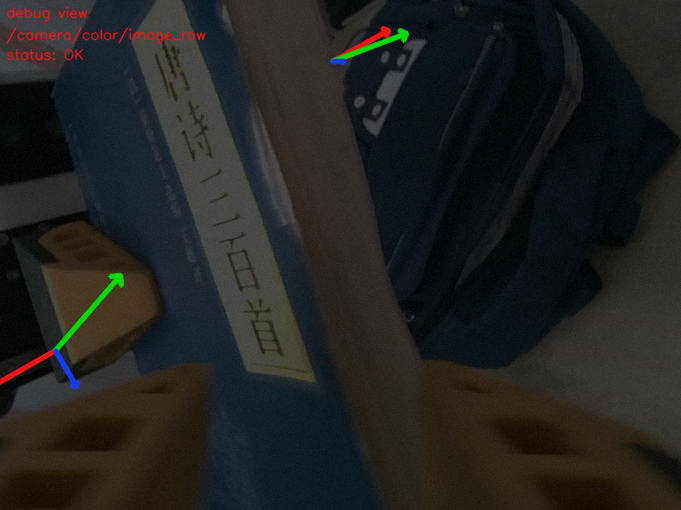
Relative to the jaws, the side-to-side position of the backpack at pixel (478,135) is 115 millimetres right.
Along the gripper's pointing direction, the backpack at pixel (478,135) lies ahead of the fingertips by 272 millimetres.
